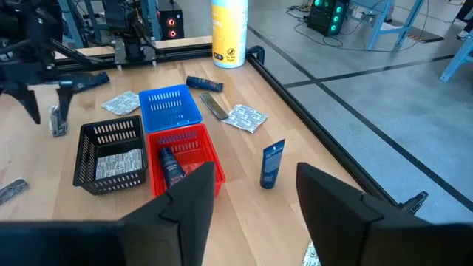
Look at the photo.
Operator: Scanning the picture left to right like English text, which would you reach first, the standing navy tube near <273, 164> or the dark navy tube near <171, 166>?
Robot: The dark navy tube.
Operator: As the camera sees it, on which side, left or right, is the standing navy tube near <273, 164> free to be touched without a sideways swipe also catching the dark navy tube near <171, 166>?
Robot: Right.
